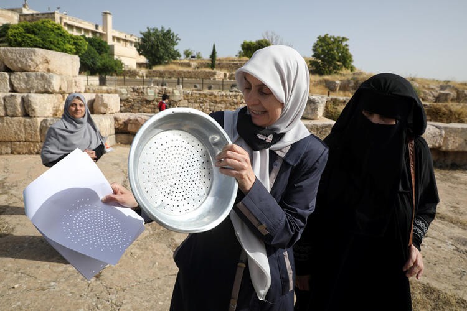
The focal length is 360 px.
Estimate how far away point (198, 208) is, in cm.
95.4
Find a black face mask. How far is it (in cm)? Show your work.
Location: (255, 132)
Endpoints: (237, 120), (273, 144)
Apparent span = √((273 - 237)² + (144 - 120)²) = 43 px
Physical span ≈ 12.8 cm
Distance from the camera = focal length · physical span / apparent span = 360 · 12.8 / 43 = 107.2 cm
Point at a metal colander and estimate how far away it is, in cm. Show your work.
Location: (180, 171)
Endpoints: (165, 110), (197, 231)
Apparent span = √((197 - 165)² + (231 - 110)²) = 125 px
Physical span ≈ 32.6 cm
Distance from the camera = focal length · physical span / apparent span = 360 · 32.6 / 125 = 93.9 cm
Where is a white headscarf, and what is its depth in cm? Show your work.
Location: (289, 124)
Endpoints: (258, 295), (282, 45)
Apparent span = √((282 - 258)² + (295 - 45)²) = 251 px
Physical span ≈ 74.5 cm
Distance from the camera = focal length · physical span / apparent span = 360 · 74.5 / 251 = 106.9 cm
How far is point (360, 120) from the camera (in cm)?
145.4
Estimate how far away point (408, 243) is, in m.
1.396
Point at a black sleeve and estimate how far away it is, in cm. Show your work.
Location: (423, 191)
Endpoints: (418, 249), (423, 139)
Apparent span = √((423 - 418)² + (249 - 139)²) = 110 px
Physical span ≈ 45.3 cm
Distance from the camera = focal length · physical span / apparent span = 360 · 45.3 / 110 = 148.3 cm
